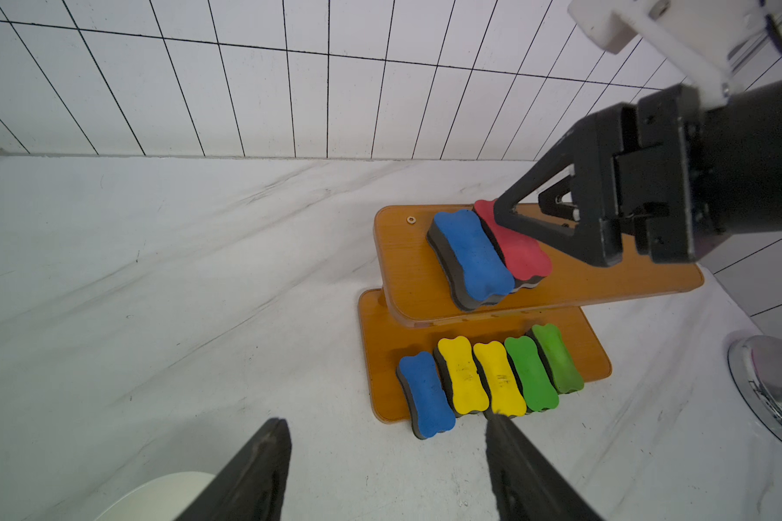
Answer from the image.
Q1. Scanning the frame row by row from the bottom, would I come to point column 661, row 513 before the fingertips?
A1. Yes.

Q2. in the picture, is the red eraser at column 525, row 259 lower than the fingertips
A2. No.

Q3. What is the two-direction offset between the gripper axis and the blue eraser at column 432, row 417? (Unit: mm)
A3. Right 48mm and down 149mm.

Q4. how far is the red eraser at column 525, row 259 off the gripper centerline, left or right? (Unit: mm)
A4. Right 103mm.

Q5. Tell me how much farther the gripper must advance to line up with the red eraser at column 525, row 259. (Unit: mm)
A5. About 123mm.

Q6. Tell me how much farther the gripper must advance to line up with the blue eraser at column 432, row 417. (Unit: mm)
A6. About 115mm.

